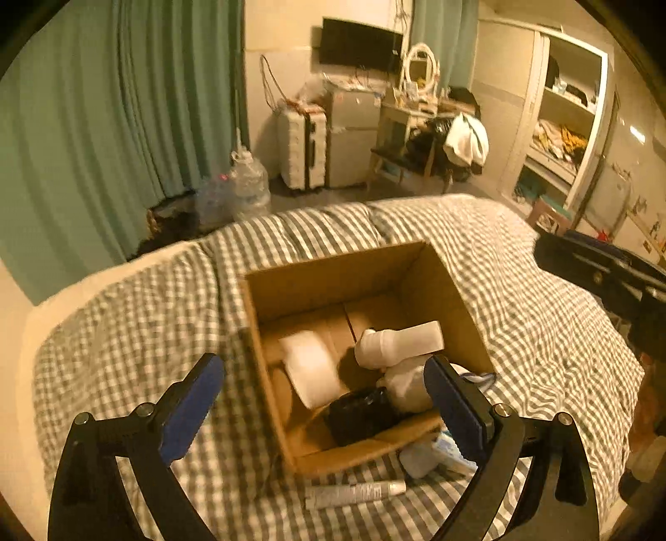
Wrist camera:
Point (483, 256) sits 17.0 inches from the camera.
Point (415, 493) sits 7.8 inches from the camera.
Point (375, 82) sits 63.3 inches from the camera.
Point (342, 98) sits 55.8 inches from the camera.
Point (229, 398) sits 10.4 inches from the camera.
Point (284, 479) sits 9.0 inches from the camera.
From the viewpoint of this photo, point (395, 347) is 10.7 inches away.
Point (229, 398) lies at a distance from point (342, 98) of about 71.7 inches.
